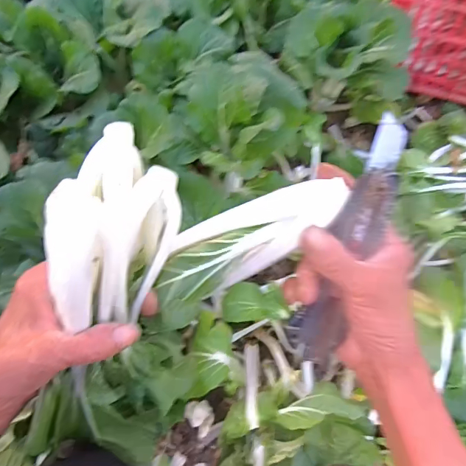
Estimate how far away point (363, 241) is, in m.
0.279
